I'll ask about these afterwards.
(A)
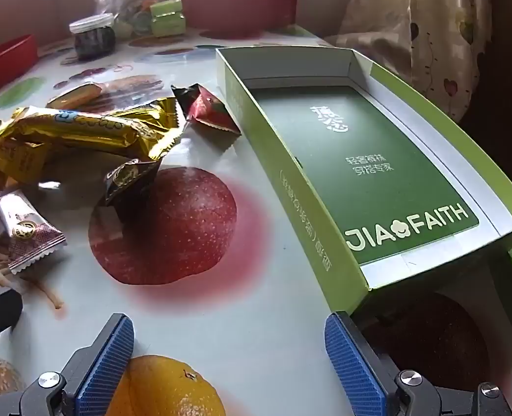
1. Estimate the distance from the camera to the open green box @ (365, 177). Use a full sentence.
The camera sees the open green box @ (365, 177) at a depth of 18.5 cm.
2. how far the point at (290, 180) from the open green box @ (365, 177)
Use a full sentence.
Between the point at (290, 180) and the open green box @ (365, 177), the distance is 6.7 cm.
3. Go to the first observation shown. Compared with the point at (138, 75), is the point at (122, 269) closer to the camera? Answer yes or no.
yes
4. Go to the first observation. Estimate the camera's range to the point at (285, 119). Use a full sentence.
The point at (285, 119) lies at roughly 22.7 cm from the camera.
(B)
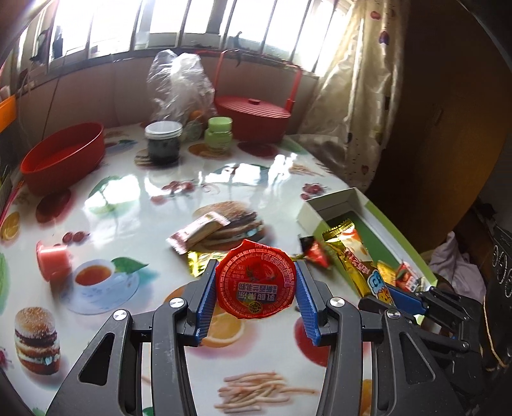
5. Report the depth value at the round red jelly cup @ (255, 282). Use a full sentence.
The depth of the round red jelly cup @ (255, 282) is 10.4 cm.
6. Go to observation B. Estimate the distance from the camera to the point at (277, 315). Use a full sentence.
In camera coordinates, the point at (277, 315) has a depth of 18.4 cm.
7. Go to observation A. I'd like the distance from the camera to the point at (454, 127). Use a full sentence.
The range from the camera to the point at (454, 127) is 18.6 cm.
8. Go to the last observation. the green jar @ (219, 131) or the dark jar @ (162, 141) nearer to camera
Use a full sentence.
Between the green jar @ (219, 131) and the dark jar @ (162, 141), the lens is nearest to the dark jar.
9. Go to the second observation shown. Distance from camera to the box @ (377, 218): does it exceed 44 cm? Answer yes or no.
no
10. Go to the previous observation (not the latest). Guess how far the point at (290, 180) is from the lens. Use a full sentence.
Along the camera's viewing axis, the point at (290, 180) is 14.5 cm out.
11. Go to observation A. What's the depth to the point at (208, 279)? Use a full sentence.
The camera is separated from the point at (208, 279) by 13.3 cm.
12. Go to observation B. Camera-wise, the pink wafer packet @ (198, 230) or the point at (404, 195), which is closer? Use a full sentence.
The pink wafer packet @ (198, 230) and the point at (404, 195) differ in depth, and the closer of them is the pink wafer packet @ (198, 230).
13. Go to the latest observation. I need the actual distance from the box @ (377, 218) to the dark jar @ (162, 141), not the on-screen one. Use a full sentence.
The distance from the box @ (377, 218) to the dark jar @ (162, 141) is 41.2 cm.
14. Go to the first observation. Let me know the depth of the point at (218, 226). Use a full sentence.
The distance from the camera to the point at (218, 226) is 15.4 cm.
